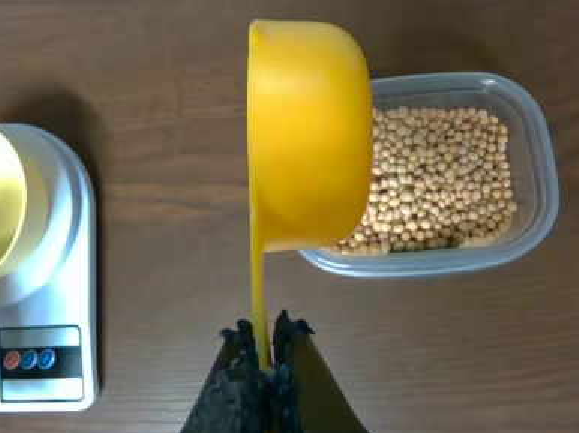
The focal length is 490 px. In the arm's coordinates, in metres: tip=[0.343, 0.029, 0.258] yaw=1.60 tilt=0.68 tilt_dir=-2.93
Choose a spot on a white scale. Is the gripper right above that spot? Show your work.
White scale: pixel (6, 331)
Going straight down, the gripper lands at: (307, 330)
Gap right in the picture: about -0.223 m
Gap up in the picture: about -0.004 m
Picture right, in the arm's axes = (cos(yaw), sin(yaw)) = (cos(1.60), sin(1.60)) = (-0.029, 1.000)
Picture up, in the arm's axes = (-sin(yaw), cos(yaw)) = (-1.000, -0.029)
Move = gap right * picture right + gap up * picture up = -0.223 * (-0.029, 1.000) + (-0.004) * (-1.000, -0.029) = (0.010, -0.223) m
Target = tip + move = (0.343, 0.029) + (0.010, -0.223) = (0.353, -0.194) m
Distance to move = sqrt(0.010^2 + (-0.223)^2) = 0.223 m
Lined up (within 0.02 m)? 0.223 >= 0.02, so no
